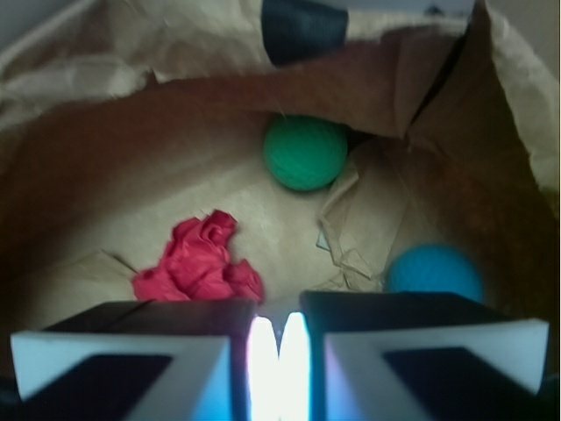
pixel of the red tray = Not in frame
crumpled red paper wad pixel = (201,260)
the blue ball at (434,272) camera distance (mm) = 130
